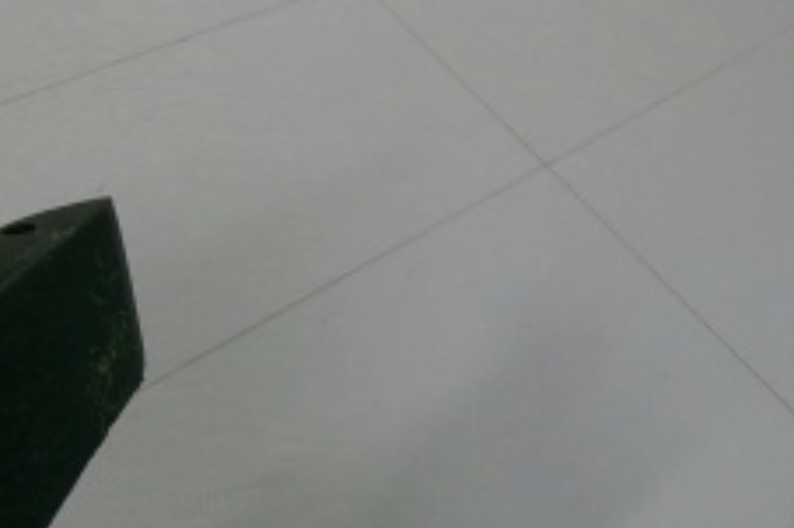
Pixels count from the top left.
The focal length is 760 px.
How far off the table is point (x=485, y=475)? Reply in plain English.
Point (x=485, y=475) is 0.0 inches above the table.
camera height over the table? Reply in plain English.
The camera is 6.1 inches above the table.
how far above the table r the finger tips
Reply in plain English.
The tool tip's height over the table is 2.7 inches.
